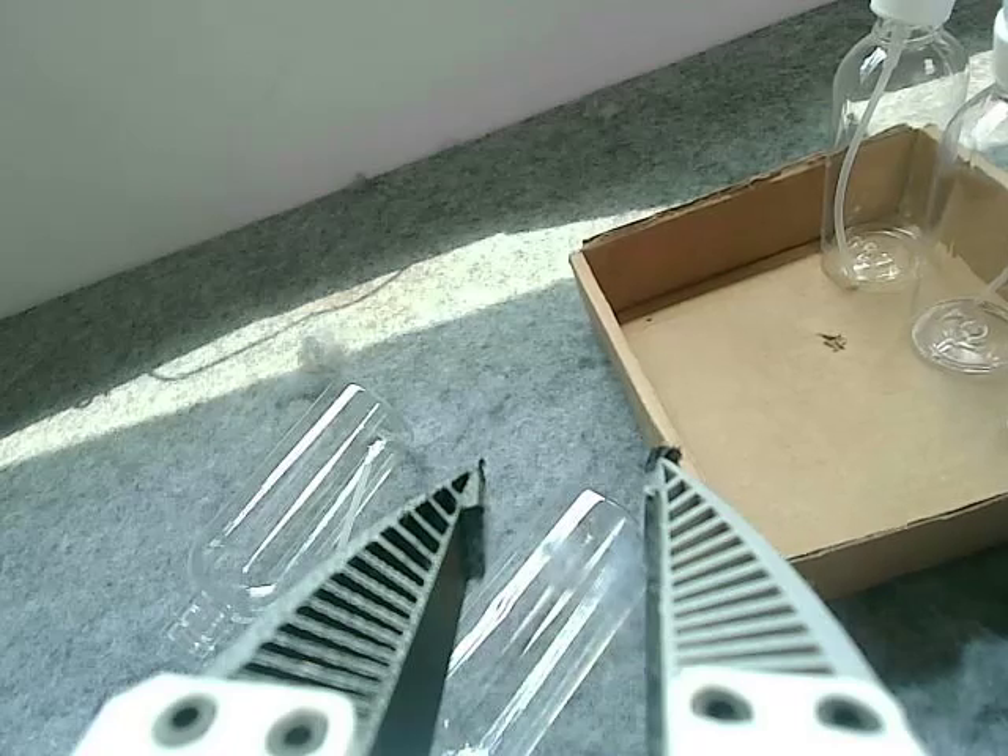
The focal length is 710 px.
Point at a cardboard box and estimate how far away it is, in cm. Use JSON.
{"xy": [862, 455], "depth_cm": 24.1}
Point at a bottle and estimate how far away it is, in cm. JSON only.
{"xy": [901, 77], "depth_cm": 22.9}
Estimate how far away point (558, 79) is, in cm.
44.3
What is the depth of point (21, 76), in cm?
37.9
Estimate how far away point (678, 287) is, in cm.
31.3
